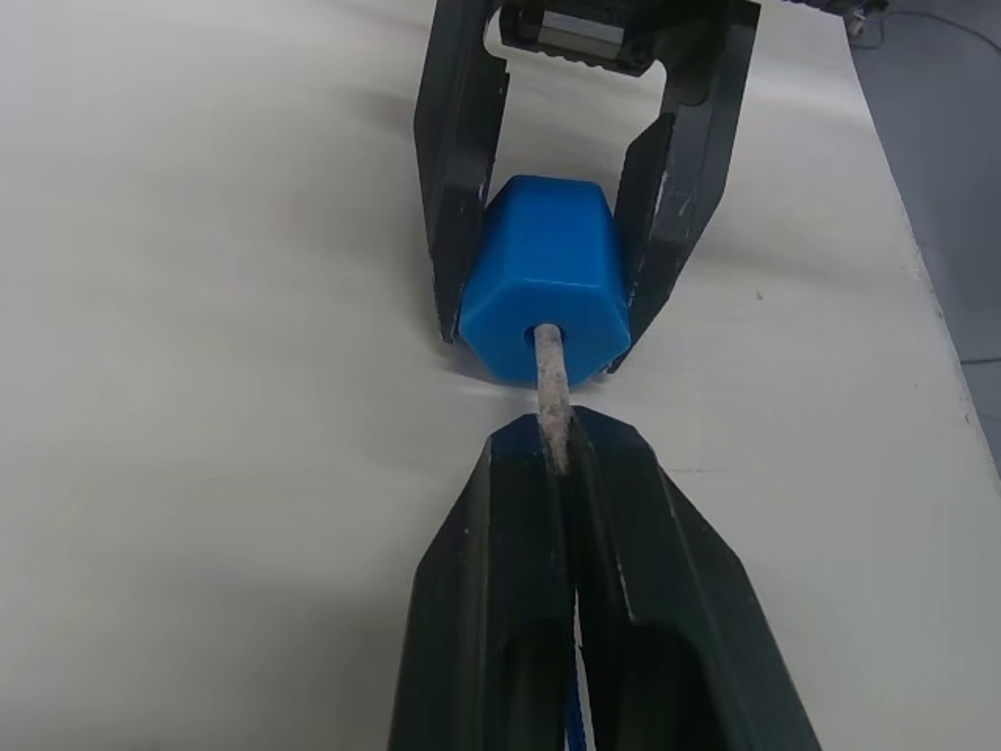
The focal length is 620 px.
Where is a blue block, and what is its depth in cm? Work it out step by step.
Location: (541, 282)
Edge pixels: (467, 277), (621, 281)
Span in pixels = √((621 - 467)² + (281 - 277)²) = 154 px
Actual span ≈ 2.7 cm
Depth = focal length · actual span / span in pixels = 620 · 2.7 / 154 = 10.9 cm
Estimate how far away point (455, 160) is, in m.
0.10
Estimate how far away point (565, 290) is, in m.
0.10
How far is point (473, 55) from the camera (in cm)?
10.3
